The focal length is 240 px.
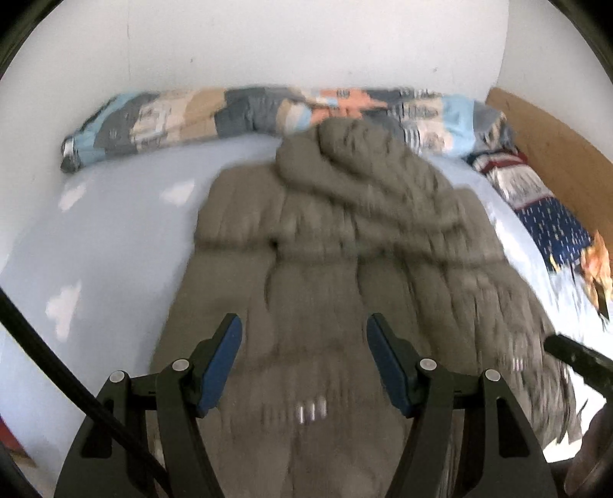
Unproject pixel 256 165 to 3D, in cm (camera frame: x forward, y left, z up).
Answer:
(34.5, 7.4, 14.0)

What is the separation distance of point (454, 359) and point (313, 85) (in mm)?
1137

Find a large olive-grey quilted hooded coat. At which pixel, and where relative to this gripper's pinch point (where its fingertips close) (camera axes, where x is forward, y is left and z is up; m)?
(326, 238), offset (0.127, -0.024, 0.054)

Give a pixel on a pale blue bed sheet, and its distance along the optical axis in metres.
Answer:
[115, 229], 0.325 metres

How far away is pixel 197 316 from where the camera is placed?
202 millimetres

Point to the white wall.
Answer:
(267, 38)

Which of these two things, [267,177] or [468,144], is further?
[468,144]

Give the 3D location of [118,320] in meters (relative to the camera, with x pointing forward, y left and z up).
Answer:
(0.220, 0.234, -0.082)

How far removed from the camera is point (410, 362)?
0.07m

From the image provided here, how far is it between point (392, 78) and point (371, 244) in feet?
3.56

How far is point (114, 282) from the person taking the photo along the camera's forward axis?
25.5cm

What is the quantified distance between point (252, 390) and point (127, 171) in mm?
620

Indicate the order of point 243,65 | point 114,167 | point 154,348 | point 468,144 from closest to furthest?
point 154,348 < point 114,167 < point 468,144 < point 243,65

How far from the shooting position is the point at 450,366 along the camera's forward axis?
0.598 feet

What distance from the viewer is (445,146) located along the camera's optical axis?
0.61m

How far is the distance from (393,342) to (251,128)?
70.8 cm

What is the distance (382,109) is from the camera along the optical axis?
650 mm

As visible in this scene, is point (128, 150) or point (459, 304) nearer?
point (459, 304)

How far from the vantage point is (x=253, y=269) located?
0.25 metres

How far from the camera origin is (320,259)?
0.865ft
